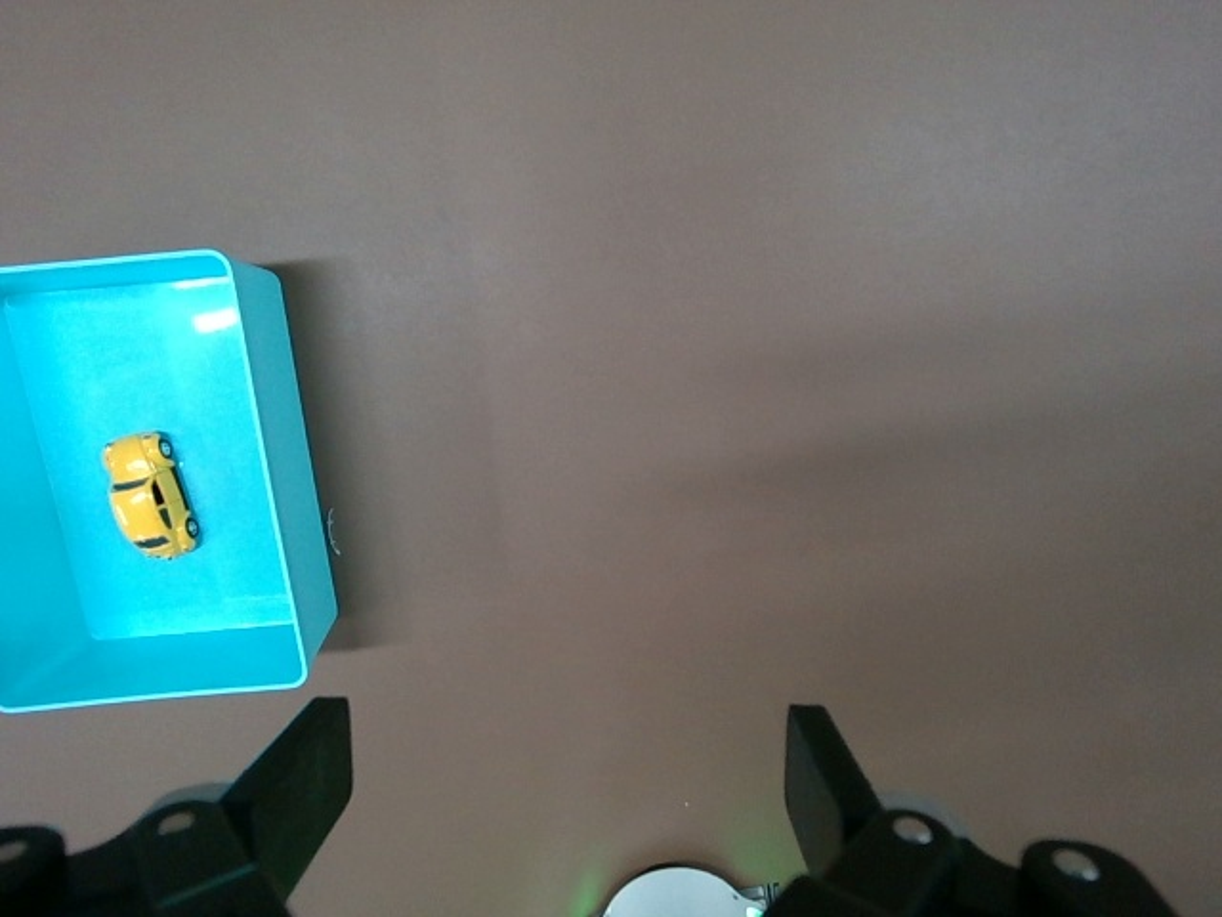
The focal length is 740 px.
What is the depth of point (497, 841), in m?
0.705
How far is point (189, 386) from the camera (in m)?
0.607
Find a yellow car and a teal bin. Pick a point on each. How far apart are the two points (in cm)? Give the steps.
Yellow car: at (149, 507), depth ≈ 59.0 cm
Teal bin: at (167, 342), depth ≈ 59.9 cm
Difference in the image plane ≈ 13.4 cm
Depth difference = 59.9 - 59.0 = 0.9 cm
Total distance = √(difference in the image plane² + depth difference²) = √(13.4² + 0.9²) = 13.4 cm
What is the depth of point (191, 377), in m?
0.606
